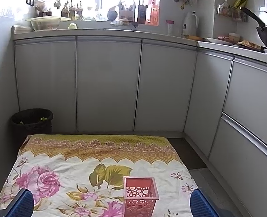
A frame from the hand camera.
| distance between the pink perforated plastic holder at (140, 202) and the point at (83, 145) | 39.5 centimeters |
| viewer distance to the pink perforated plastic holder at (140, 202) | 39.1 centimeters |
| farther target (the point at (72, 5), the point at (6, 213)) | The point at (72, 5) |
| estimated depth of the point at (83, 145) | 71.9 centimeters |
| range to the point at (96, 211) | 44.3 centimeters |
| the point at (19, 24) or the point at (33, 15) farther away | The point at (33, 15) |
